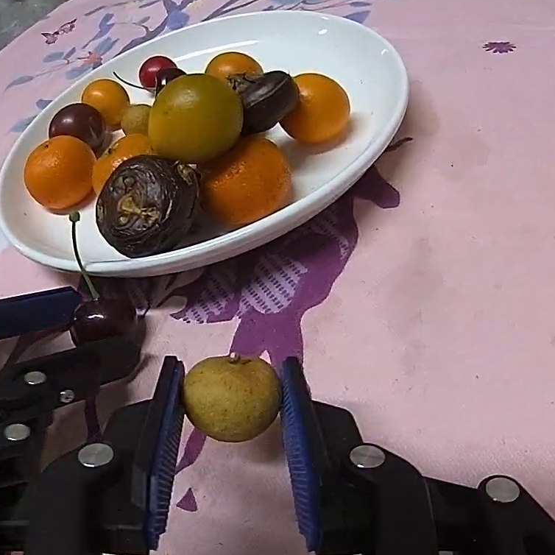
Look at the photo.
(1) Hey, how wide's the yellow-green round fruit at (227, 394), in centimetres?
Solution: roughly 2.4 centimetres
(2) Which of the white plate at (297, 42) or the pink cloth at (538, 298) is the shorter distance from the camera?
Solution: The pink cloth is nearer the lens.
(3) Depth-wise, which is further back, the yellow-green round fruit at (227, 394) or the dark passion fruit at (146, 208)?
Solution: The dark passion fruit is the more distant one.
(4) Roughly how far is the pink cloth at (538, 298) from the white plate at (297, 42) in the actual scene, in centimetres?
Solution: It's about 24.1 centimetres.
